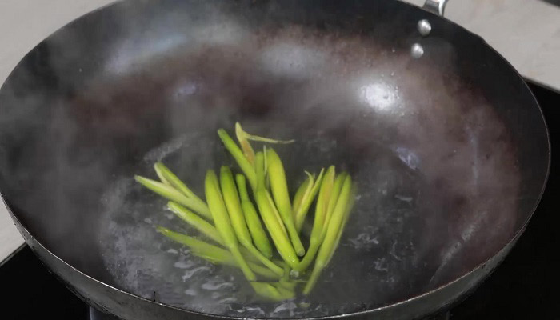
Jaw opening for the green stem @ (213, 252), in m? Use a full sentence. The true width of the green stem @ (213, 252) is 0.010 metres.
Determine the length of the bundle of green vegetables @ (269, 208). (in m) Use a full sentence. The length of the bundle of green vegetables @ (269, 208) is about 0.140 metres.
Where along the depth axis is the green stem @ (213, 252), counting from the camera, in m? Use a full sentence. The range from the camera to the green stem @ (213, 252) is 0.584 metres.
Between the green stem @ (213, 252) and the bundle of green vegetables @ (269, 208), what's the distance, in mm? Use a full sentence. The direct distance between the green stem @ (213, 252) and the bundle of green vegetables @ (269, 208) works out to 50 millimetres.
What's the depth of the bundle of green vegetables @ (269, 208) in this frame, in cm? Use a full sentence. In camera coordinates, the bundle of green vegetables @ (269, 208) has a depth of 60.7 centimetres.
